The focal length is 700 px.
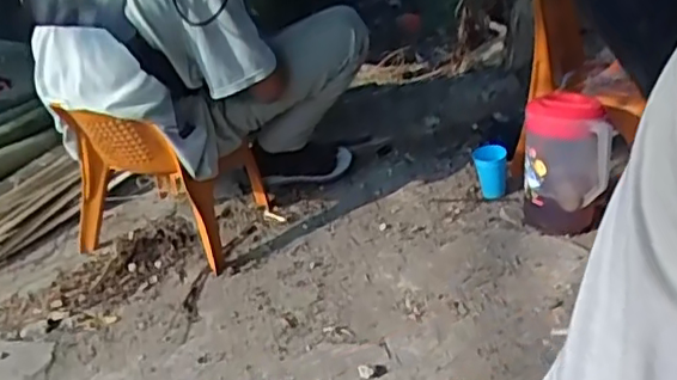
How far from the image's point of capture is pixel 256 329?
132.3cm

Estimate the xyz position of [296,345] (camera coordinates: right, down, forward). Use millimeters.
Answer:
(-76, 281, 1269)

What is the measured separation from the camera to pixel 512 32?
6.948 feet

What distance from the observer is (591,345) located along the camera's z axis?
30.5cm

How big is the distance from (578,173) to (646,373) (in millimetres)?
1243

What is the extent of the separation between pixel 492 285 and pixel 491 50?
113.0cm

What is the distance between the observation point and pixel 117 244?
1.557 meters

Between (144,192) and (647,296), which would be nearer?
(647,296)

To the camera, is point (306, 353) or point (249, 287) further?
point (249, 287)

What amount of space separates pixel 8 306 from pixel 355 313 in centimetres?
73.2

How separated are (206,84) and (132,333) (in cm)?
50.8

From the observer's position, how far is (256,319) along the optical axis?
135.2cm

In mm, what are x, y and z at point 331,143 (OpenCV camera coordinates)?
(-17, -119, 1819)

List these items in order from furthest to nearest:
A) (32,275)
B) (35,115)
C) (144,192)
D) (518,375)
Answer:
(35,115), (144,192), (32,275), (518,375)

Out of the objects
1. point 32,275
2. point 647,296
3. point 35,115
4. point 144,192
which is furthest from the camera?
point 35,115

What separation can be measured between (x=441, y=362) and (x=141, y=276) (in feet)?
2.217

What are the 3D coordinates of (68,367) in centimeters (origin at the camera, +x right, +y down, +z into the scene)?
(-48.2, 31.8, 126.0)

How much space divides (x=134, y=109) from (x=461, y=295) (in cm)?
71.8

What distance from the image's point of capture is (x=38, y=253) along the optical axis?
1.686m

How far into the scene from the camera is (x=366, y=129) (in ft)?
6.263

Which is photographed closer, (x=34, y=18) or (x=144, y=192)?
(x=34, y=18)

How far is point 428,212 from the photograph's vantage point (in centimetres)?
165.1

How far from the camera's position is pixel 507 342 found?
48.35 inches
